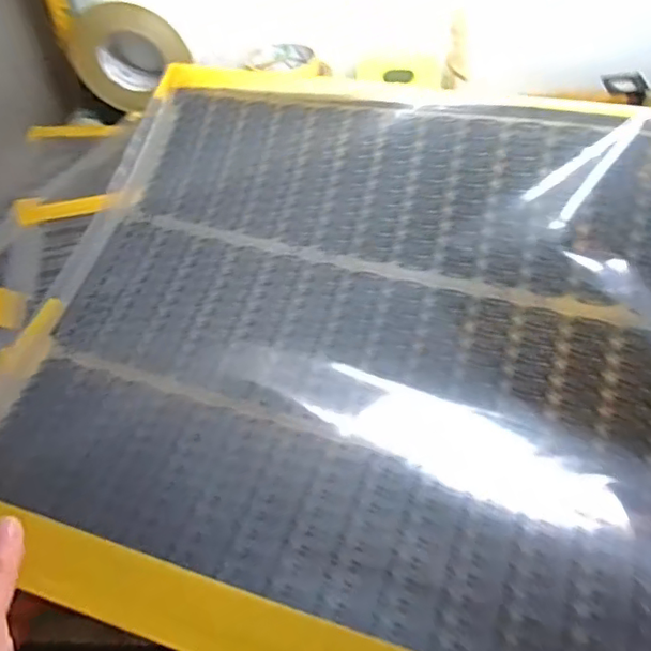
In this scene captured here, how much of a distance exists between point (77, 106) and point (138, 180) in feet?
1.559

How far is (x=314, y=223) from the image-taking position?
43.5 cm

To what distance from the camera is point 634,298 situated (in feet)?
1.080

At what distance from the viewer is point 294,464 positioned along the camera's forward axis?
37.6cm

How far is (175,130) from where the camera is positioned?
48.7 centimetres

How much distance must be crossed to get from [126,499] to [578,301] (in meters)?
0.280

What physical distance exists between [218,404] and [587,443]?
219 millimetres

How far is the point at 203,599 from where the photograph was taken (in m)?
0.342

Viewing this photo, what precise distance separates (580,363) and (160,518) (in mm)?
251

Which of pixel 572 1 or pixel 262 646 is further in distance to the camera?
pixel 572 1

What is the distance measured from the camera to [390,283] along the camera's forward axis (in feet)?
1.342

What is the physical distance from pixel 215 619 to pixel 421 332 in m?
0.190

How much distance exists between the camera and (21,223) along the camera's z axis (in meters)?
0.656

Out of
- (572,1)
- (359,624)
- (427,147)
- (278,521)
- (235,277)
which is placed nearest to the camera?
(359,624)

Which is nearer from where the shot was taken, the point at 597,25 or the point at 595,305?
the point at 595,305

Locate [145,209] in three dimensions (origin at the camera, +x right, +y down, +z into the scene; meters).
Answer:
(-0.131, -0.090, 0.476)

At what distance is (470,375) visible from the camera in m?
0.381

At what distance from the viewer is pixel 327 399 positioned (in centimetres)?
39.3

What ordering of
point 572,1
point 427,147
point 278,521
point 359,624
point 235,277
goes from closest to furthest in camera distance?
point 359,624, point 278,521, point 427,147, point 235,277, point 572,1

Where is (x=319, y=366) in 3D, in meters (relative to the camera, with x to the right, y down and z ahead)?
(-0.001, 0.023, 0.403)

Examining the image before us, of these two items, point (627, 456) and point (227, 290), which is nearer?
point (627, 456)

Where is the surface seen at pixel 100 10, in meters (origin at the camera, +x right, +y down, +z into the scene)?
(-0.258, -0.370, 0.724)

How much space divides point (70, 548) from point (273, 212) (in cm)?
23.5
